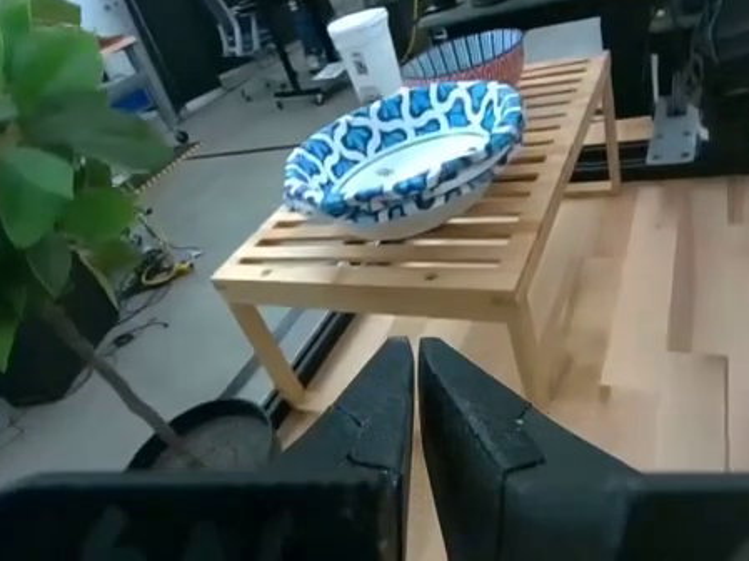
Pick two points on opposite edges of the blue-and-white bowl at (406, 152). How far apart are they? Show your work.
True span ≈ 16.2 cm
Opposite edges: (301, 211), (522, 111)
Apparent span = √((522 − 301)² + (211 − 111)²) = 243 px
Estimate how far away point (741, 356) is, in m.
0.416
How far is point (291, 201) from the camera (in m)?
0.390
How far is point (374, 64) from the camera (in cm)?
375.0
